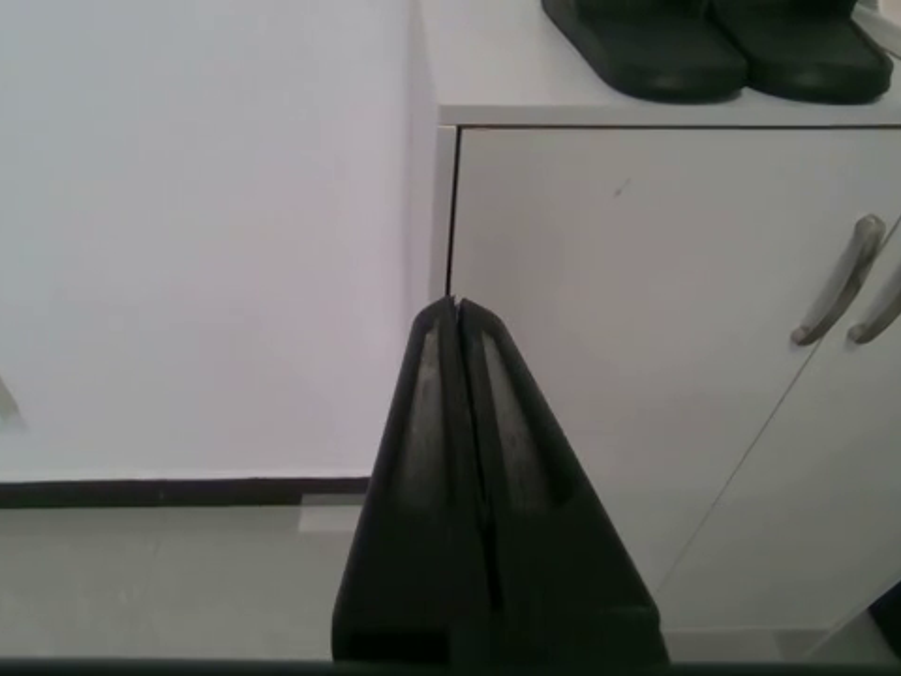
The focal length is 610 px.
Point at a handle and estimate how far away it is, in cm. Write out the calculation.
Position in the image: (870, 228)
Edges: (807, 344), (879, 221)
Size in the image = √((879 - 807)² + (344 - 221)²) = 143 px
True size ≈ 7.6 cm
Depth = focal length × true size / size in the image = 610 × 7.6 / 143 = 32.4 cm
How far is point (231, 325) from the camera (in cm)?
64.8
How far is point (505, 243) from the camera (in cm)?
28.9
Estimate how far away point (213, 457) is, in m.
0.795
